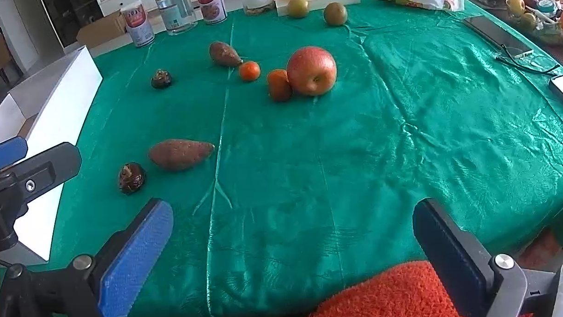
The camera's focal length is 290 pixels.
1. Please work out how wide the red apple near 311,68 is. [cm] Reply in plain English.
From the image, the width of the red apple near 311,68 is estimated at 6.5 cm.
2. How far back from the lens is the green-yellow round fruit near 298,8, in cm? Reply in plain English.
From where the picture was taken, the green-yellow round fruit near 298,8 is about 59.8 cm away.
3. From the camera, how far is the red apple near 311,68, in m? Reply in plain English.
The camera sees the red apple near 311,68 at a depth of 0.360 m.
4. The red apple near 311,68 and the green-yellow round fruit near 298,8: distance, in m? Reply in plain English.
Measured in 3D, the distance from the red apple near 311,68 to the green-yellow round fruit near 298,8 is 0.299 m.
